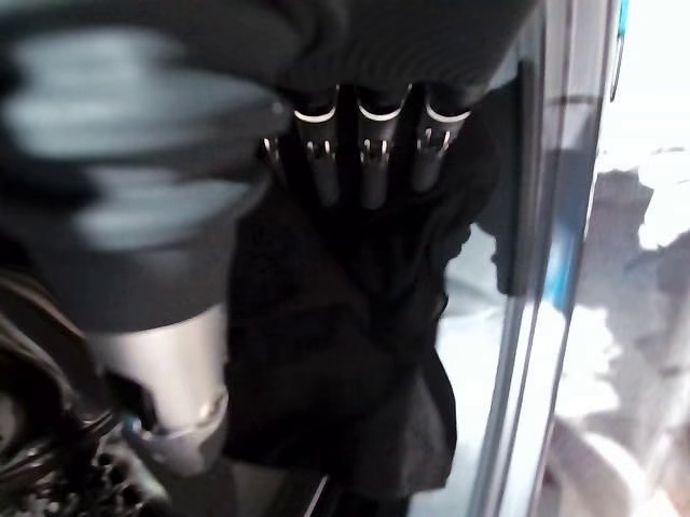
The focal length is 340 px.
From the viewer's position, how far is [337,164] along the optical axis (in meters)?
0.14

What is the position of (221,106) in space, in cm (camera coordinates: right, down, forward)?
(-1.6, -2.6, 5.2)

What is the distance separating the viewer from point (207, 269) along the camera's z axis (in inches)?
2.70

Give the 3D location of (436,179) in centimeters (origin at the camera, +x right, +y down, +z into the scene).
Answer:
(4.4, -3.9, 13.9)

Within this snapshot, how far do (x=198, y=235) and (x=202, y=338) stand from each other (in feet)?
0.08

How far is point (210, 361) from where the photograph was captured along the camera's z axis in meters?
0.08

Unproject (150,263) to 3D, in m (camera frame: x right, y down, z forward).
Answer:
(-0.032, -0.002, 0.061)

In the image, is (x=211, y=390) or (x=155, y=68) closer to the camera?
(x=155, y=68)

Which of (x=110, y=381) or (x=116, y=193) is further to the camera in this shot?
(x=110, y=381)

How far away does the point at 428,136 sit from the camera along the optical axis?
11.5 centimetres

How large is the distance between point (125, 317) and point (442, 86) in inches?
3.72

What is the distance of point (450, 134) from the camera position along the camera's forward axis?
0.374ft

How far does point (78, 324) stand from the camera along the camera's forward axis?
0.219 feet

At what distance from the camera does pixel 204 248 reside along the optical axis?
65 mm

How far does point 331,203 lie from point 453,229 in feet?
0.20

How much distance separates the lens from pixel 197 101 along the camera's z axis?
1.97 inches

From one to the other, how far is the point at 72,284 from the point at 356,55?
0.217 feet

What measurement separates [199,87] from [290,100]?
0.134 ft

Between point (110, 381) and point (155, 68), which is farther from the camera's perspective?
point (110, 381)

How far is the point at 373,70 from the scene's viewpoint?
0.07 m

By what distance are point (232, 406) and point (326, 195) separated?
0.12 metres
